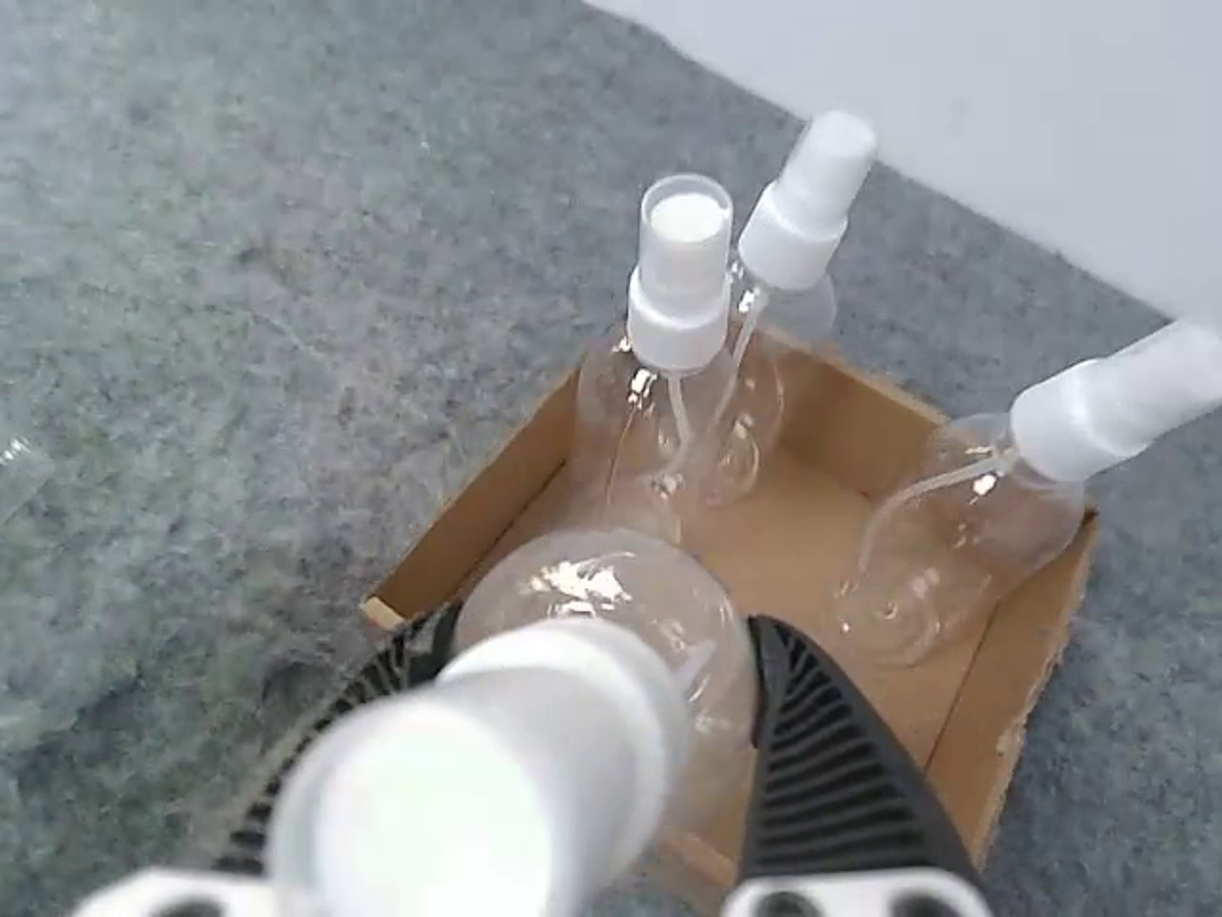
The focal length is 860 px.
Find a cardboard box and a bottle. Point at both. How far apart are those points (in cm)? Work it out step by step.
Cardboard box: pixel (957, 707), depth ≈ 27.0 cm
Bottle: pixel (990, 505), depth ≈ 20.7 cm
Offset across the image ≈ 6.8 cm
Depth offset = 27.0 − 20.7 = 6.3 cm
Straight-line distance = √(offset across the image² + depth offset²) = √(6.8² + 6.3²) = 9.3 cm
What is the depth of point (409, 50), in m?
0.423
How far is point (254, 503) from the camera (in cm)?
28.5
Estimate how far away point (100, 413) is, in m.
0.296
